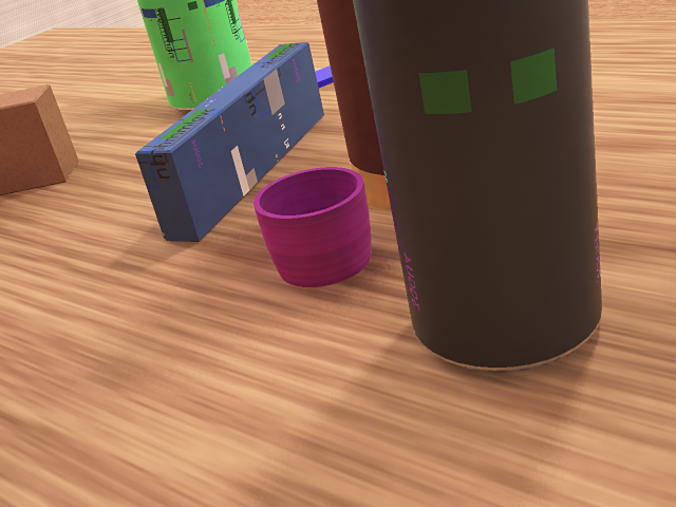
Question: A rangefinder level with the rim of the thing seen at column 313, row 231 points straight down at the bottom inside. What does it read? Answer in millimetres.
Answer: roughly 25 mm

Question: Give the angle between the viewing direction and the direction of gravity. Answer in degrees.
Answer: roughly 61 degrees

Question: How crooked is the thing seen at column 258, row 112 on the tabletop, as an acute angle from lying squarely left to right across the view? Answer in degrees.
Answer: roughly 68 degrees

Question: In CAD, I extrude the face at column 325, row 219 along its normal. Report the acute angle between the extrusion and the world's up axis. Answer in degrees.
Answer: roughly 90 degrees

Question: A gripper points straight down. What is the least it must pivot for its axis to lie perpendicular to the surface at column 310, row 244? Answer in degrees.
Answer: roughly 87 degrees

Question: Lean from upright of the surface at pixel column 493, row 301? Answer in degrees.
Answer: roughly 0 degrees

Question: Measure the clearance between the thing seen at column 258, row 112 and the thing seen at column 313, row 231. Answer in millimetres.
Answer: roughly 41 mm

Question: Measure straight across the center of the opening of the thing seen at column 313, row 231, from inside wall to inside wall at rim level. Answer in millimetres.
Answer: roughly 34 mm

